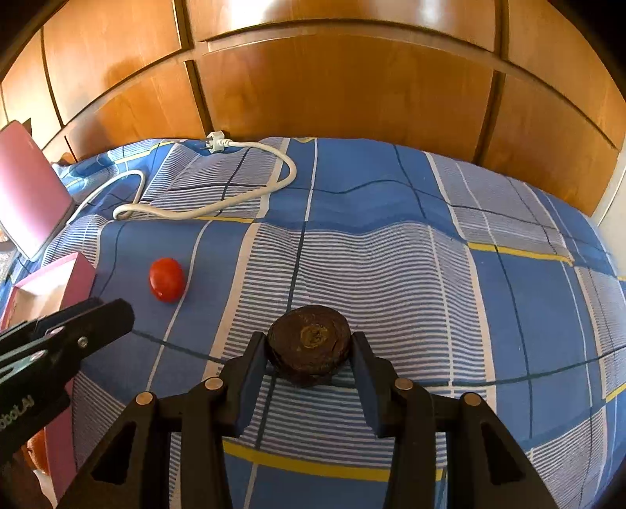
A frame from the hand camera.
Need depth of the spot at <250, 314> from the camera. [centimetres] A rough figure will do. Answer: 14cm
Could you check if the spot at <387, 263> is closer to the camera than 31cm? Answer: yep
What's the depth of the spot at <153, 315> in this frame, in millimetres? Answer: 142mm
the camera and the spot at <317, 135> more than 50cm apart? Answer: nope
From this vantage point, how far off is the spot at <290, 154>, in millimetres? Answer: 238mm
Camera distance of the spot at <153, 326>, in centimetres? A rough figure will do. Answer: 14cm
